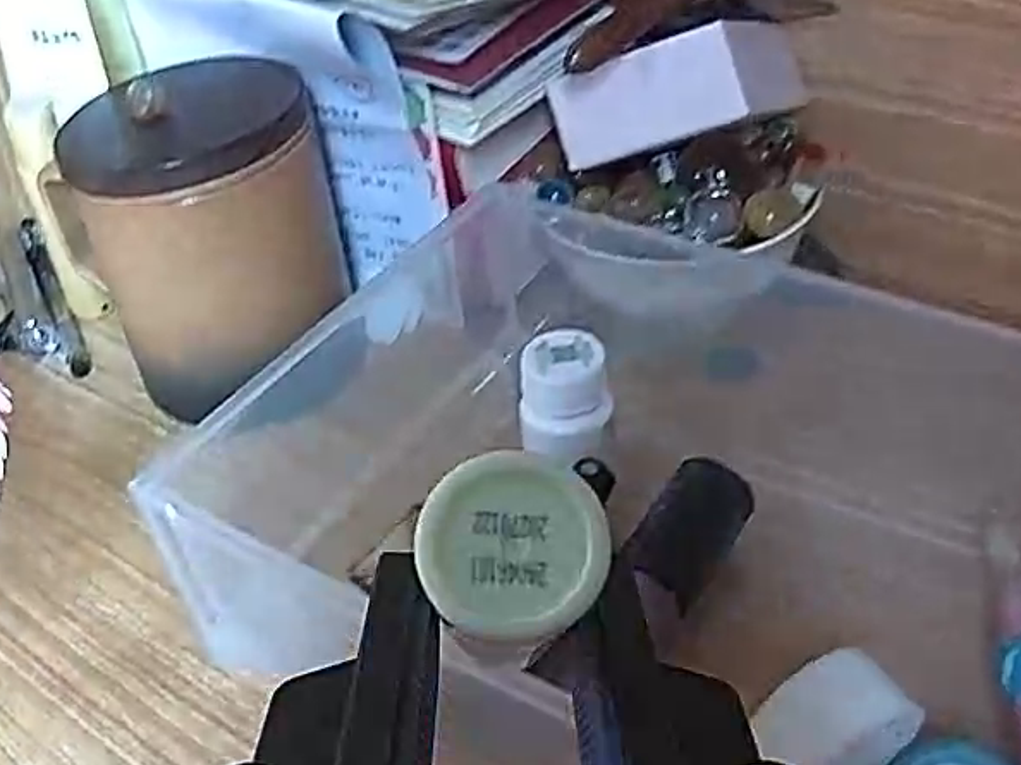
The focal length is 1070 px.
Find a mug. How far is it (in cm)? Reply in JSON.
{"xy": [203, 239], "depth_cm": 33.2}
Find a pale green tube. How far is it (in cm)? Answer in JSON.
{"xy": [513, 549], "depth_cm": 11.5}
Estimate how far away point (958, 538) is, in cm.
30.2
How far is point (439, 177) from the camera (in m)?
0.380
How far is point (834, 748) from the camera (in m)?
0.218
